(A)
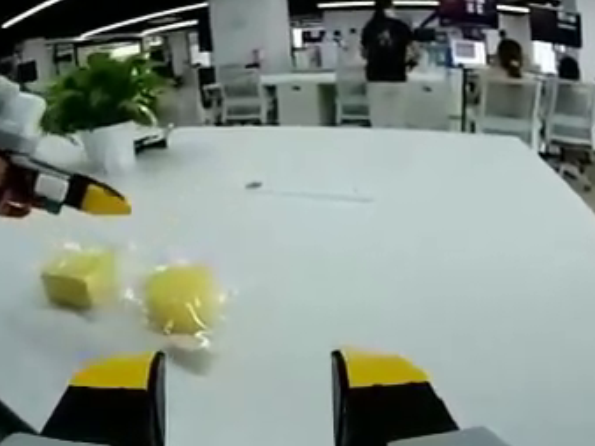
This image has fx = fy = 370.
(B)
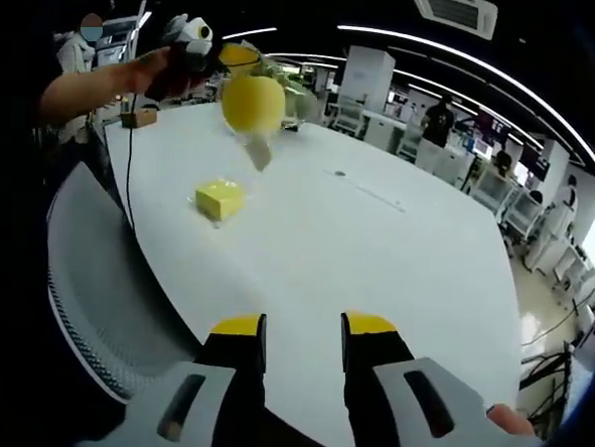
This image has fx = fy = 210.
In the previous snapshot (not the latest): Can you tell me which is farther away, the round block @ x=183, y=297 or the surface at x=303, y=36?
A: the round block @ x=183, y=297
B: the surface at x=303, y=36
B
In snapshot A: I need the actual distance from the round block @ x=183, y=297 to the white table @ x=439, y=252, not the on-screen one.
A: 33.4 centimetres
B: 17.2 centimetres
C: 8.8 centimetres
A
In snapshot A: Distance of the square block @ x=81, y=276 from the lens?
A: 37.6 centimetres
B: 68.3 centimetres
A
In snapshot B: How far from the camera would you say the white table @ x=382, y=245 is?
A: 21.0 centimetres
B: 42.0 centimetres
B
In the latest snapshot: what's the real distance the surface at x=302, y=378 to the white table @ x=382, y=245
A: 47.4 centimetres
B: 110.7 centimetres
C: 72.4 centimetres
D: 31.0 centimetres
D
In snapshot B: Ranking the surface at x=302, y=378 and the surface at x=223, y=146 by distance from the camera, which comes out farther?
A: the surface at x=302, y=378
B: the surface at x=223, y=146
B
